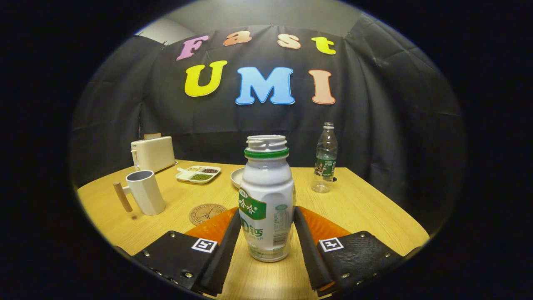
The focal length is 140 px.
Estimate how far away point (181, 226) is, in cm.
18.8
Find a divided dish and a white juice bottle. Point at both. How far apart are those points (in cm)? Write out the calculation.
Divided dish: pixel (198, 173), depth ≈ 45.4 cm
White juice bottle: pixel (266, 200), depth ≈ 10.2 cm
Difference across the image ≈ 26.1 cm
Depth difference = 45.4 - 10.2 = 35.2 cm
Total distance = sqrt(difference across the image^2 + depth difference^2) = sqrt(26.1^2 + 35.2^2) = 43.8 cm
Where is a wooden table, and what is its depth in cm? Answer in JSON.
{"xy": [366, 208], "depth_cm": 25.3}
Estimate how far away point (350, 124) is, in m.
0.73
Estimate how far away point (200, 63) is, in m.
0.68
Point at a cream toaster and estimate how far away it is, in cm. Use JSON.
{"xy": [153, 153], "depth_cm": 47.6}
